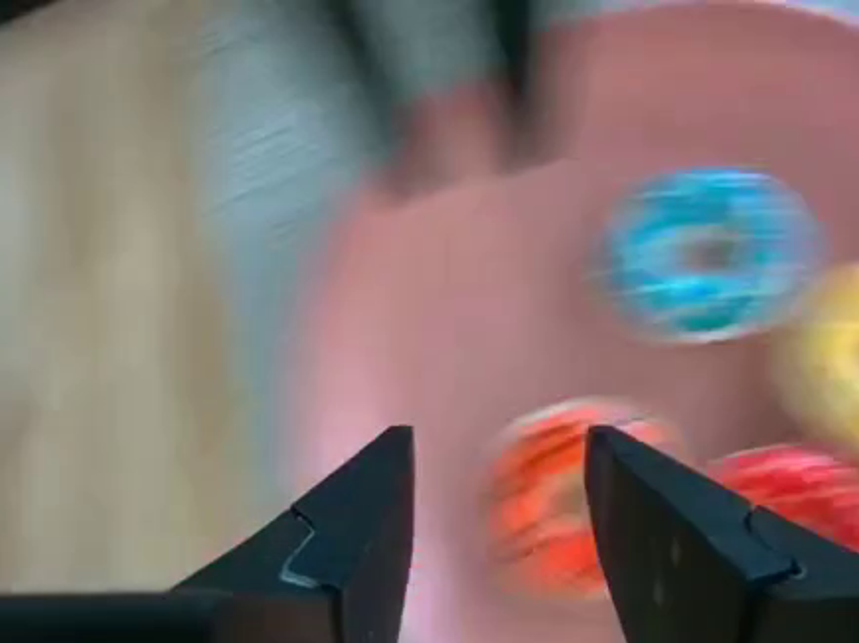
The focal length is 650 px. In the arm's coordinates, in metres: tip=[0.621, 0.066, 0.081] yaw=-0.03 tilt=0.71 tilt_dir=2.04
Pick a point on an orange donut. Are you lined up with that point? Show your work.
Orange donut: at (551, 492)
Going straight down, the gripper lands at: (578, 481)
Error right in the image ~ -0.006 m
Error up in the image ~ -0.002 m
Image right, in the arm's axes = (cos(yaw), sin(yaw)) = (cos(-0.03), sin(-0.03)) = (1.000, -0.030)
Image up, in the arm's axes = (-sin(yaw), cos(yaw)) = (0.030, 1.000)
Move = error right * image right + error up * image up = -0.006 * (1.000, -0.030) + (-0.002) * (0.030, 1.000) = (-0.006, -0.002) m
Goal = tip + move = (0.621, 0.066) + (-0.006, -0.002) = (0.615, 0.064) m
Length of the move = sqrt((-0.006)**2 + (-0.002)**2) = 0.006 m
Lined up (within 0.02 m)? 0.006 < 0.02, so yes
